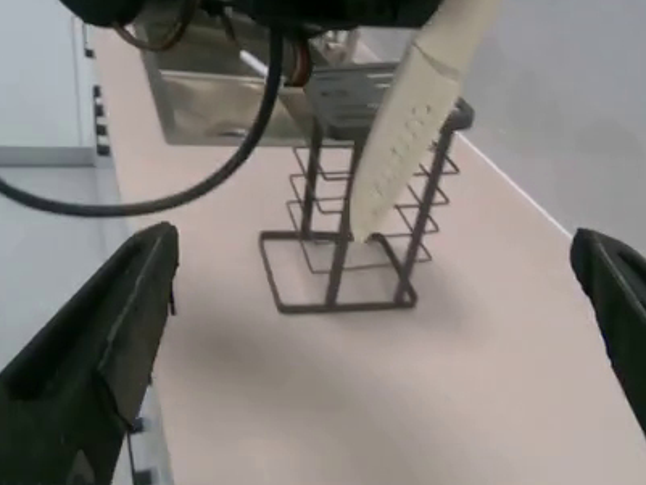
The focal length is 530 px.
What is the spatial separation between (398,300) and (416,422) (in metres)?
0.145

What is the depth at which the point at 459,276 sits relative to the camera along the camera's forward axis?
628mm

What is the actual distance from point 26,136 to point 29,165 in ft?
0.372

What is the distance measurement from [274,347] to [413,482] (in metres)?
0.161

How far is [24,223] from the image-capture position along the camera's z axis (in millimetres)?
1616

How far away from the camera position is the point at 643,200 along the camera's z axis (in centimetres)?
61.8

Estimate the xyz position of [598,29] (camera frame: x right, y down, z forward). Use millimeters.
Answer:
(354, -272, 662)

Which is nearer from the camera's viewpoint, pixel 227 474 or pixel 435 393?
pixel 227 474

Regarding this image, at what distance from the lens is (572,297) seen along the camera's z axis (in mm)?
661

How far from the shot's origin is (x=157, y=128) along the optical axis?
72.7cm

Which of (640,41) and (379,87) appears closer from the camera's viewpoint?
(379,87)

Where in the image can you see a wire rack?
(310,295)

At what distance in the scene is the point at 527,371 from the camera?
1.731 ft

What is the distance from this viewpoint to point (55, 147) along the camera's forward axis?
1.856m

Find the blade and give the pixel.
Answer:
[413,111]

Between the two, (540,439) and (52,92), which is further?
(52,92)

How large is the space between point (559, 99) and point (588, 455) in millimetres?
481

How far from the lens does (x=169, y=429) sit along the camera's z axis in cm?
38.2

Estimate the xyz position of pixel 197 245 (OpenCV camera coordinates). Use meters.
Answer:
(-0.129, 0.004, 0.548)
